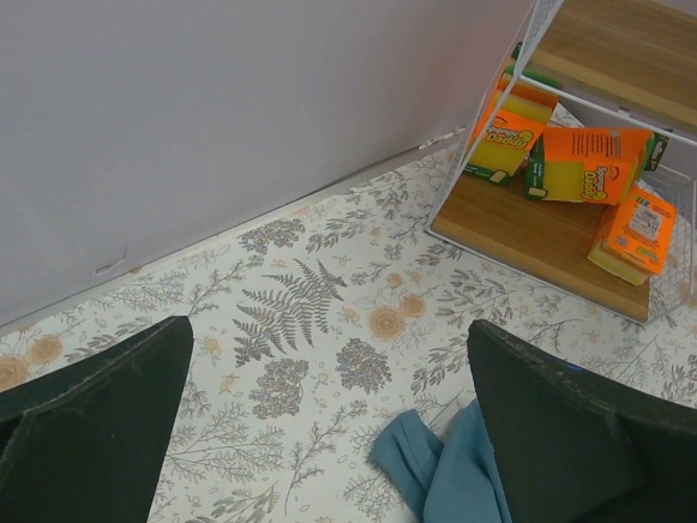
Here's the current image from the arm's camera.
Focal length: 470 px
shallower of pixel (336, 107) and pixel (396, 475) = Pixel (396, 475).
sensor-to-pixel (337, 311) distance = 21.0 in.
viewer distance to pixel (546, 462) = 3.8 in.
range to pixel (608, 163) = 21.3 in.
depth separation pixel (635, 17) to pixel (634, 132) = 3.4 in.
